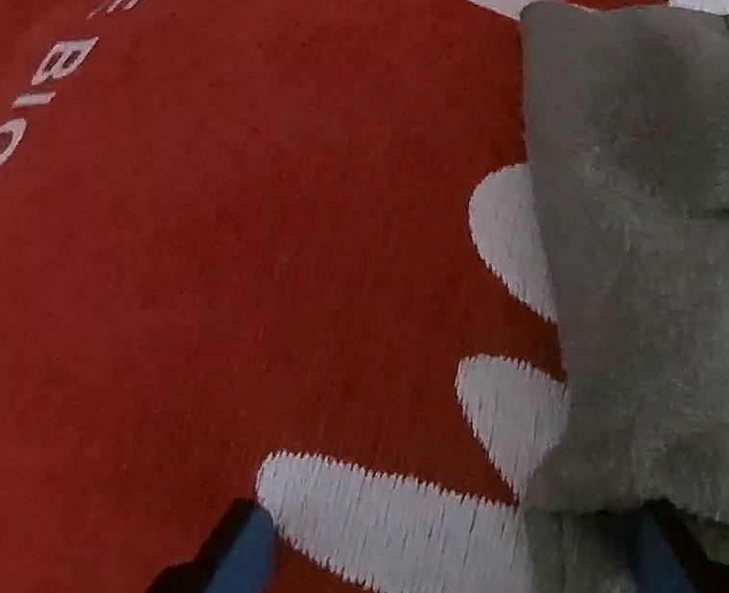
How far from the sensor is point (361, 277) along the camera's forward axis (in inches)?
5.83

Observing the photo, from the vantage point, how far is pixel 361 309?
0.14m

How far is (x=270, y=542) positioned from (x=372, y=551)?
0.02 metres

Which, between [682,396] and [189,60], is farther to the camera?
[189,60]

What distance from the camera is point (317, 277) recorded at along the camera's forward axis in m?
0.15

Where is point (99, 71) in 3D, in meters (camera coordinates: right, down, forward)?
(-0.109, -0.091, 0.211)

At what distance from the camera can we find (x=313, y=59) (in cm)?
19.1

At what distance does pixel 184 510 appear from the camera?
0.13 m

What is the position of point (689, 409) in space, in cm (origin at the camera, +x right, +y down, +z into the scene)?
(6.5, 2.2, 10.5)

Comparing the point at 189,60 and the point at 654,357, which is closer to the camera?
the point at 654,357

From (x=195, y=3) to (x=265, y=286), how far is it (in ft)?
0.48

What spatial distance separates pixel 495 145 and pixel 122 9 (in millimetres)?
187

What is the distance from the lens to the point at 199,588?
85 millimetres

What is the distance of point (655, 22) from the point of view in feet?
0.50

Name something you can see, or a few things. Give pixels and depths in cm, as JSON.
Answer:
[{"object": "red cloth", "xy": [274, 100], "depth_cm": 18.4}, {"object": "small grey sweater", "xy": [716, 311], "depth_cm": 11.5}]

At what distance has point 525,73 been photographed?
0.17 metres

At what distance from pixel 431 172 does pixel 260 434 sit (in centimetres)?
8.3
